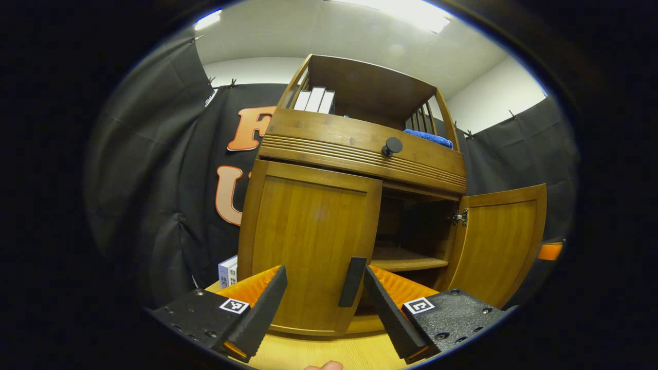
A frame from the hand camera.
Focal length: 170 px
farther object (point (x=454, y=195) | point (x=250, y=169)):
Point (x=250, y=169).
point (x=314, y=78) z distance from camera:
62.2 cm.
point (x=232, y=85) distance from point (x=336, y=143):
108.8 cm.
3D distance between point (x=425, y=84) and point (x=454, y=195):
58.6 cm.
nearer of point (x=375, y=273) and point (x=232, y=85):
Point (x=375, y=273).
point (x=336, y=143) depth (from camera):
34.1 cm.
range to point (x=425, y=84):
50.7 cm.
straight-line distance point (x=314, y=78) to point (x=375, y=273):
84.4 cm.
